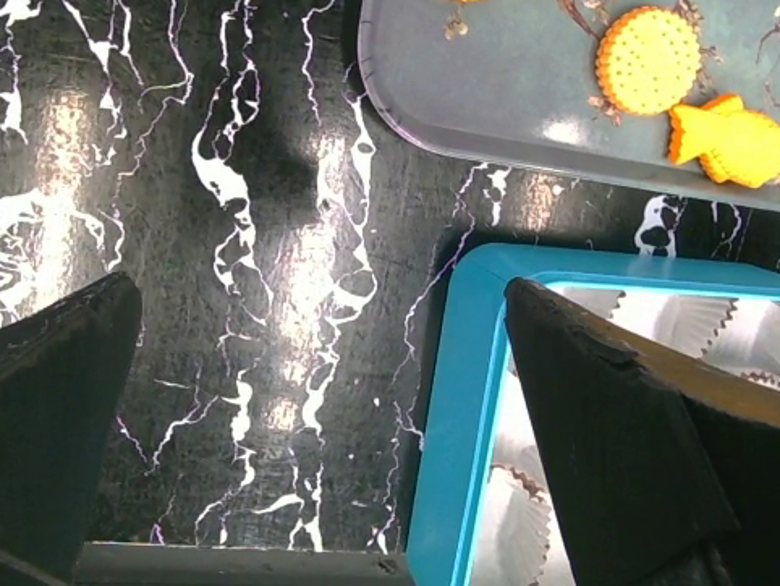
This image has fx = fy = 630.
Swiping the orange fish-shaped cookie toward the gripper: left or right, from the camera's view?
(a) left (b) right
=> a
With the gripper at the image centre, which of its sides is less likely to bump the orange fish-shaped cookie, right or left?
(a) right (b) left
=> b
